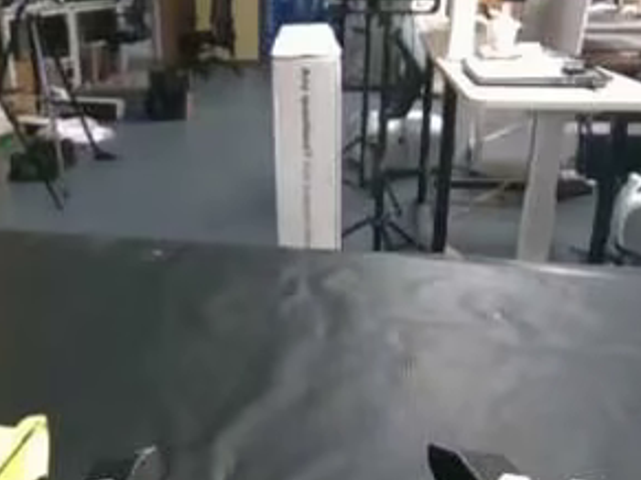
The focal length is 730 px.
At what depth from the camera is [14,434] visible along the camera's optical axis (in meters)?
0.36

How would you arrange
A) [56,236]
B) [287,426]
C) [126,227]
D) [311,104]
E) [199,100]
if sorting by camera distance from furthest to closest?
[199,100], [126,227], [311,104], [56,236], [287,426]

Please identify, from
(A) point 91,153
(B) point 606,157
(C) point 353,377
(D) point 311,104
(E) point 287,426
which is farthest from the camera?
(A) point 91,153

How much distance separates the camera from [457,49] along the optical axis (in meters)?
1.82

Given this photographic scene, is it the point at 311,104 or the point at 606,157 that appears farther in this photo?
the point at 606,157

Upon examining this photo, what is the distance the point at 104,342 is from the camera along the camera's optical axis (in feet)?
1.55

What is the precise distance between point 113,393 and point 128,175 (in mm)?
3563

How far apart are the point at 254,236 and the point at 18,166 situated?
1741 millimetres

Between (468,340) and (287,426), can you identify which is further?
(468,340)

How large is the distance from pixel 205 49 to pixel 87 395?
6.86 meters

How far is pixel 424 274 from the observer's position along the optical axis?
1.910 ft

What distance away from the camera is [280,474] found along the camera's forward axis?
351 millimetres

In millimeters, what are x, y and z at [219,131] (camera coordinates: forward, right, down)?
(4797, -678, -711)

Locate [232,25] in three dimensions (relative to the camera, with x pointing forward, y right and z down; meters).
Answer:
(6.932, -0.848, -2.011)

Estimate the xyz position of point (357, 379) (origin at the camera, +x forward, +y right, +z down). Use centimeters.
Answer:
(43.5, 2.2, 8.5)

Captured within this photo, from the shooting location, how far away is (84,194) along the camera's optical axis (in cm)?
353.0

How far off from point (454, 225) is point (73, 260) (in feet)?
8.62

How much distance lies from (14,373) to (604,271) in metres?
0.45

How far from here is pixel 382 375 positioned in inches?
17.38

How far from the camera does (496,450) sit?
37.5cm

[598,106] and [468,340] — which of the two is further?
[598,106]

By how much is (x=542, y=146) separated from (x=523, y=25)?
53.23 inches

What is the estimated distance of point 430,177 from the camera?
3.54 metres
